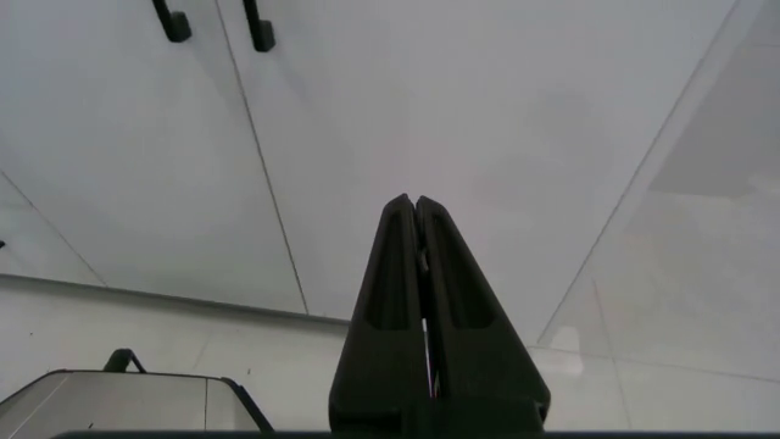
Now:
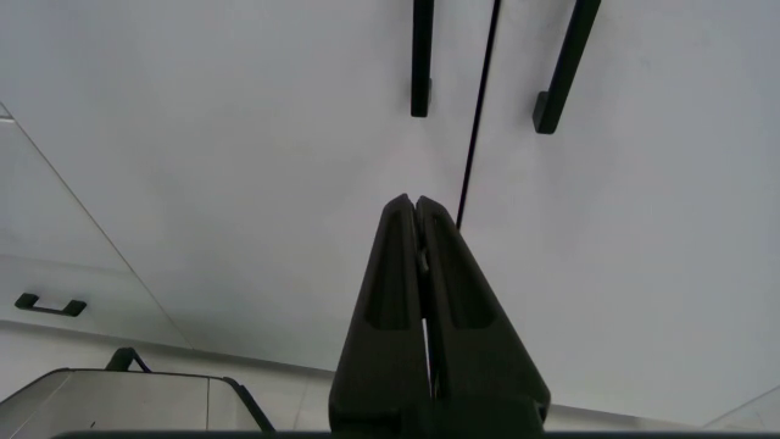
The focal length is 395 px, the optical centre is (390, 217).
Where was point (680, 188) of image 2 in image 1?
[383, 95]
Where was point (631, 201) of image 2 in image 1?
[358, 109]
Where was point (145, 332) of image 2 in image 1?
[66, 272]
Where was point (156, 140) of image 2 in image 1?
[16, 69]
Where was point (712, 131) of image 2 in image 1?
[377, 44]
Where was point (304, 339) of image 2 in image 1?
[191, 269]
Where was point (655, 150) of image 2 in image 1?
[349, 62]
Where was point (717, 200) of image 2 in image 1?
[413, 105]
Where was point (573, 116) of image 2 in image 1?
[282, 36]
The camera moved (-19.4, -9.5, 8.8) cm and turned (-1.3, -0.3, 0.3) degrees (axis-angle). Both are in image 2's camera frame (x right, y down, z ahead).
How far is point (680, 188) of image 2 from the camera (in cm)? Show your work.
In image 1: (383, 95)
Lens distortion: small
Corrected for the turn = (383, 95) rotated by (1.3, 0.3, -0.3) degrees = (384, 85)
Shift in x = 384 − 680 = -296 px
Pixels from centre = 384 − 390 = -6 px
Depth = (focal length × move right − pixels from centre × move ahead) / shift = (395 × (-19.4) − (-6) × 8.8) / (-296) = (-7663 − (-52.8)) / (-296) = -7610.2 / (-296) = 25.7 cm
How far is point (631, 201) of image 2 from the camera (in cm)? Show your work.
In image 1: (358, 109)
Lens distortion: small
Corrected for the turn = (358, 109) rotated by (1.3, 0.3, -0.3) degrees = (359, 100)
Shift in x = 359 − 631 = -272 px
Pixels from centre = 359 − 390 = -31 px
Depth = (focal length × move right − pixels from centre × move ahead) / shift = (395 × (-19.4) − (-31) × 8.8) / (-272) = (-7663 − (-272.8)) / (-272) = -7390.2 / (-272) = 27.2 cm
